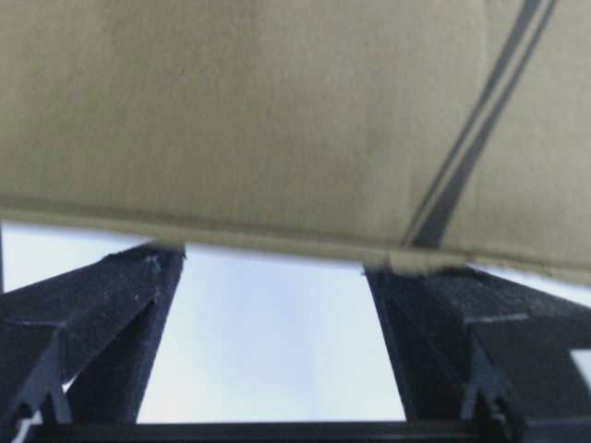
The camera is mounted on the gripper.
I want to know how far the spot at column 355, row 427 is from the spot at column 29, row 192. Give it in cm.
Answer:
approximately 9.8 centimeters
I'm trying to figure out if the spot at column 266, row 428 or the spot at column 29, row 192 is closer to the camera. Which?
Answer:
the spot at column 266, row 428
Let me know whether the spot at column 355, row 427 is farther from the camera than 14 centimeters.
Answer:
no
